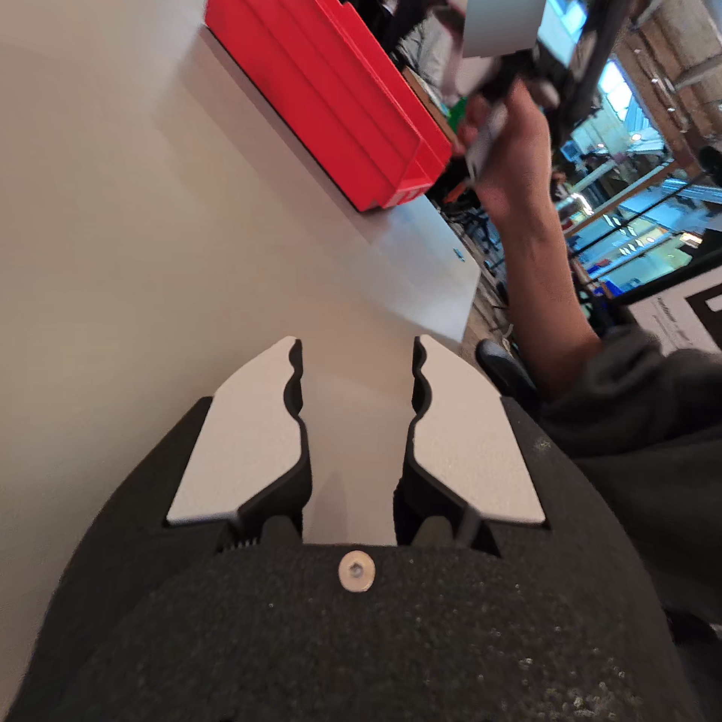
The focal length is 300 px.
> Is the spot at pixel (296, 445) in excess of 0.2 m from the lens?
No.
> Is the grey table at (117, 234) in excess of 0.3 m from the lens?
No.
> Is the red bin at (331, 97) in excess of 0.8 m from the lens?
No.
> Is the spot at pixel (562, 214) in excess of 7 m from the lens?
No.
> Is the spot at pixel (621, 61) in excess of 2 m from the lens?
Yes.
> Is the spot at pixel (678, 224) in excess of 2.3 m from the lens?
Yes.
